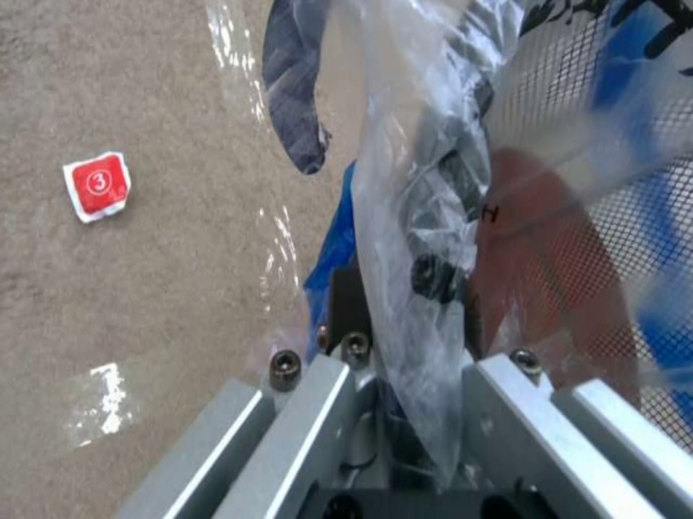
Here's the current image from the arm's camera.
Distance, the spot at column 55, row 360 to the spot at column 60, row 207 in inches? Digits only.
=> 3.9
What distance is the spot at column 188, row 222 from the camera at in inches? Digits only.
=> 13.2
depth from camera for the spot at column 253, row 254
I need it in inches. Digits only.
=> 13.7
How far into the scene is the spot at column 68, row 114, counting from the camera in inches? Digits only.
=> 12.5
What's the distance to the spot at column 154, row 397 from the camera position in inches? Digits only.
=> 11.6
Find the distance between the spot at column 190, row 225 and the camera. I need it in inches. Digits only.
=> 13.2
